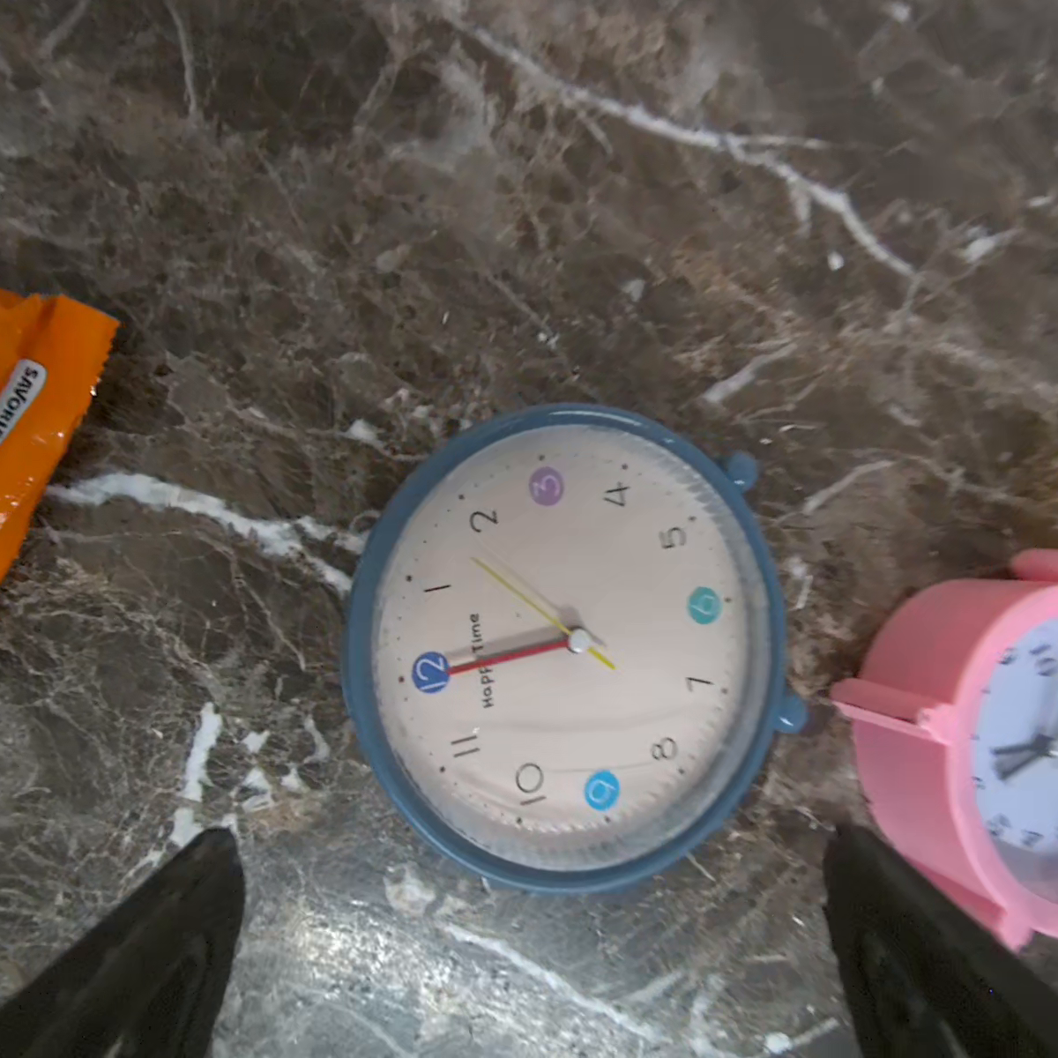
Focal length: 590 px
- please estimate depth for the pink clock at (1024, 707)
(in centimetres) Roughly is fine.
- about 20 cm
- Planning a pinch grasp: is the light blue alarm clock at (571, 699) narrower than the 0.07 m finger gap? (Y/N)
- N
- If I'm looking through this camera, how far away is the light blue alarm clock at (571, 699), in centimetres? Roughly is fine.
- about 17 cm
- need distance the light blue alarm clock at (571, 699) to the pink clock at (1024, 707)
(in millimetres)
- about 160 mm
